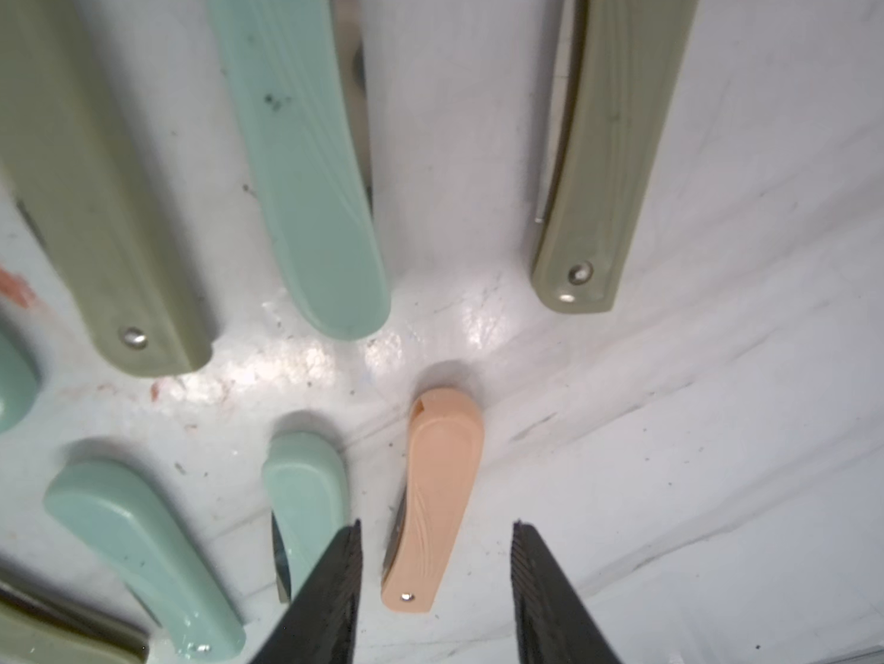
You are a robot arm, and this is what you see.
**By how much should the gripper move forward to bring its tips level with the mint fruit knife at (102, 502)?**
1.1 centimetres.

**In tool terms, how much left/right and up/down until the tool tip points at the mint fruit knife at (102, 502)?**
8.9 centimetres to the left, then 0.0 centimetres up.

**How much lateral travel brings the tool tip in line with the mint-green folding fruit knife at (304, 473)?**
3.7 centimetres to the left.

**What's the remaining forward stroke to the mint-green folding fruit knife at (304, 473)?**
1.8 centimetres.

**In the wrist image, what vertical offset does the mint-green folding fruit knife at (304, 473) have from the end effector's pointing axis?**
0.4 centimetres up.

